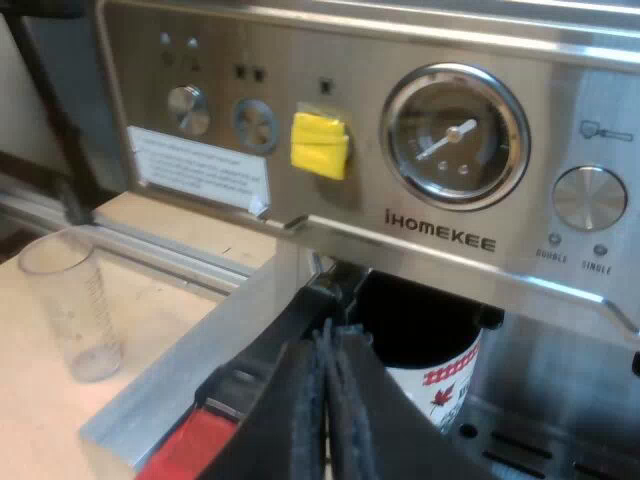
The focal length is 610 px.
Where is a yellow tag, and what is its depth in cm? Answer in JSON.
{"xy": [320, 145], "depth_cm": 21.3}
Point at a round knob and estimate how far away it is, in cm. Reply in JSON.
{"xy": [590, 197], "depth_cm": 18.3}
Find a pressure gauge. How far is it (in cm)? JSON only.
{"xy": [455, 135], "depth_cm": 19.3}
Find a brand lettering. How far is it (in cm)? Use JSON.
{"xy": [441, 231], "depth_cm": 21.2}
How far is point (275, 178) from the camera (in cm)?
23.8
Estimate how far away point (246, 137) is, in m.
0.234
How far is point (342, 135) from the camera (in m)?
0.209
